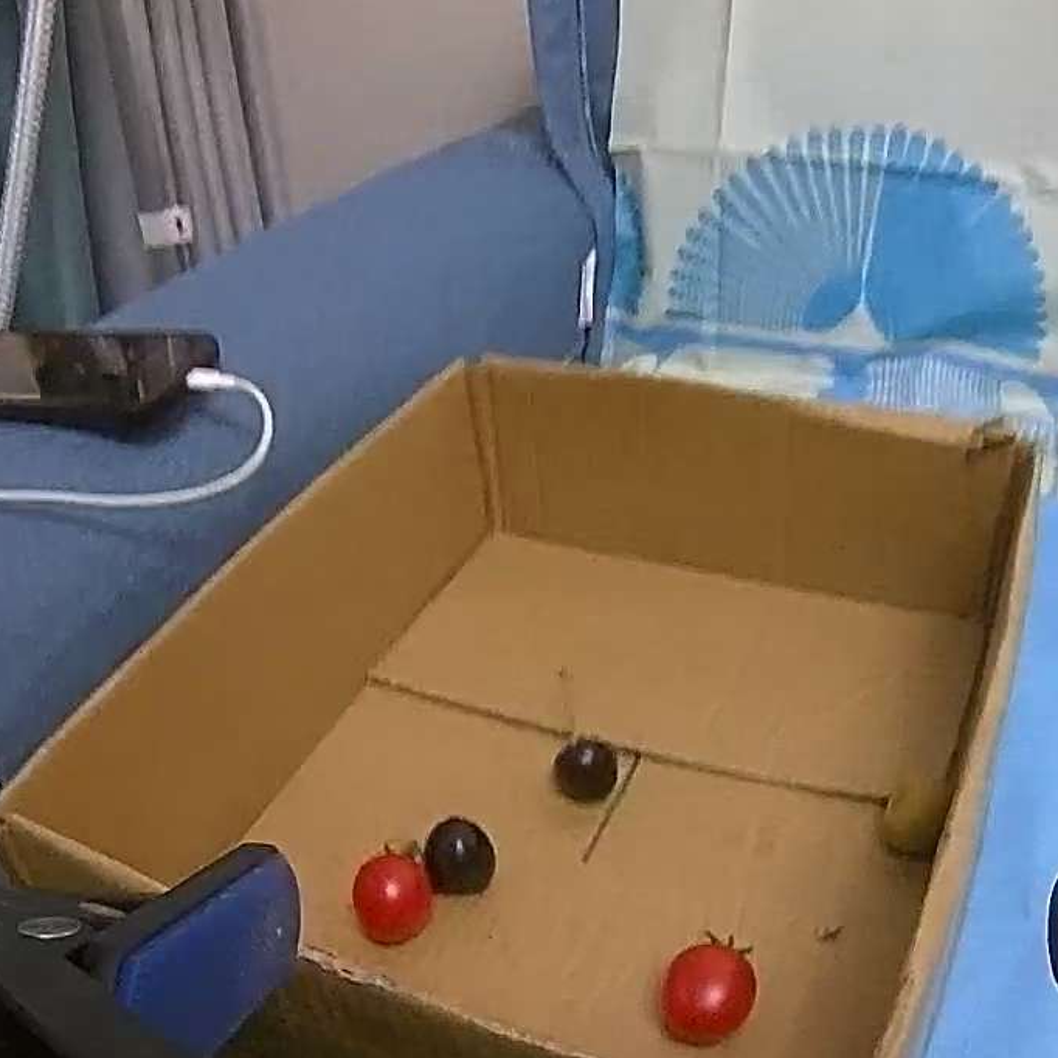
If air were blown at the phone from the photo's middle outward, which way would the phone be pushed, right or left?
left
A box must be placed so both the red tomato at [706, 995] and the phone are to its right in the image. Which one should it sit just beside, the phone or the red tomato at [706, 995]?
the phone
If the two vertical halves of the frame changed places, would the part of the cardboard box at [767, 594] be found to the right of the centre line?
no
